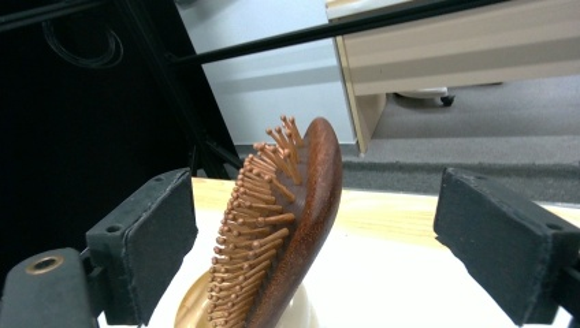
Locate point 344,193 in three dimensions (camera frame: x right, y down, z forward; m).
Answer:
(0.079, 0.043, 0.429)

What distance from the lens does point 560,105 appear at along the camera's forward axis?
1365 mm

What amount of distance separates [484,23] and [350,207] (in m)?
0.997

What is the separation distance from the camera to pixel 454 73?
1.140 meters

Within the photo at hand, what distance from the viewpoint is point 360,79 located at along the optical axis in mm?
1312

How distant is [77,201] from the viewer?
1216 mm

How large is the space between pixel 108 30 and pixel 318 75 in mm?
912

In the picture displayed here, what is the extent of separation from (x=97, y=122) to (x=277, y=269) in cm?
140.3

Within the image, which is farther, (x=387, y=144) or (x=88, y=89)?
(x=387, y=144)

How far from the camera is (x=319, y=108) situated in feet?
4.742

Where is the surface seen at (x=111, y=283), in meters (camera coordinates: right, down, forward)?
(-0.041, 0.028, 0.068)

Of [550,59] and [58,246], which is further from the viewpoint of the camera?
[58,246]

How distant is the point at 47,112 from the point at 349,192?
1217 mm

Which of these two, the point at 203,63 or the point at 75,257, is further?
the point at 203,63

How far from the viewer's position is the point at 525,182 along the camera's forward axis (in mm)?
1086

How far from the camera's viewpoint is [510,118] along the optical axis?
1.399 m

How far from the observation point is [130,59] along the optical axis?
4.327 feet

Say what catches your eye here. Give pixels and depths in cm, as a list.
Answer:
- pale cup (304,310): 19.1 cm
- brush (292,226): 11.0 cm
